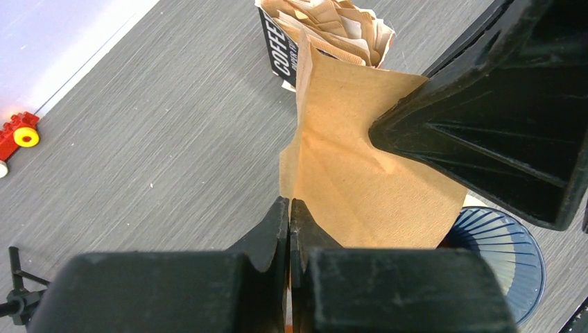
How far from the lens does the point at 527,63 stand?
0.070 meters

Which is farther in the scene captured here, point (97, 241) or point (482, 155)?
point (97, 241)

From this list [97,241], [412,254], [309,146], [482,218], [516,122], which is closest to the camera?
[412,254]

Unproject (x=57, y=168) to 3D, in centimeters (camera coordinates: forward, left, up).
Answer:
(44.0, 35.1, -0.1)

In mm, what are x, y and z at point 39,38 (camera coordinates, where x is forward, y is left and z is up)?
(407, 349, 178)

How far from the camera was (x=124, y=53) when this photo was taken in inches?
18.22

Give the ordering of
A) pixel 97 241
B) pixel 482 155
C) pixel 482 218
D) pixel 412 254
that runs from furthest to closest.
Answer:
pixel 97 241
pixel 482 218
pixel 482 155
pixel 412 254

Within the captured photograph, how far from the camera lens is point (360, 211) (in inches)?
6.34

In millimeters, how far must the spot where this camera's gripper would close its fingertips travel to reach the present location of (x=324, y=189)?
21

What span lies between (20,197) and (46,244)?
0.086 m

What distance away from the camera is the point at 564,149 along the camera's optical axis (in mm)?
86

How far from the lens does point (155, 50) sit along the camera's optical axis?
45.8cm

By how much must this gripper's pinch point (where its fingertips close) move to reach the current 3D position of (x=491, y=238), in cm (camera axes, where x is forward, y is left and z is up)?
(10.4, -17.1, -4.2)

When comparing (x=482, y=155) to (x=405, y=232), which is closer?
(x=482, y=155)

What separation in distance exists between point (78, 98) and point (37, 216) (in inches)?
7.21

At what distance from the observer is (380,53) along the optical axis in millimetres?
297

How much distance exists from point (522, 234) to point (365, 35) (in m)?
0.214

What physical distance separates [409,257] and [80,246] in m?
0.504

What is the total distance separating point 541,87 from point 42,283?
1.745ft

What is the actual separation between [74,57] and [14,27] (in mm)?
79

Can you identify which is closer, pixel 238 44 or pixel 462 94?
pixel 462 94

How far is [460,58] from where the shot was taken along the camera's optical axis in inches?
3.75

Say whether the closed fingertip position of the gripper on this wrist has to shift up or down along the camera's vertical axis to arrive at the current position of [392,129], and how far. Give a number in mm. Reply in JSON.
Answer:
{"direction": "up", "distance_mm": 34}

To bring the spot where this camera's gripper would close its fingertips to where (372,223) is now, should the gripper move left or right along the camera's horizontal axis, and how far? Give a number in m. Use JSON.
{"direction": "right", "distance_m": 0.045}

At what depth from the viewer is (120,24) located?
18.47 inches

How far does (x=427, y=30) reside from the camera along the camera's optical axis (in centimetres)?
41.9

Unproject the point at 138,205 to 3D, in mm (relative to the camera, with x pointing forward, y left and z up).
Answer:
(418, 218, -52)
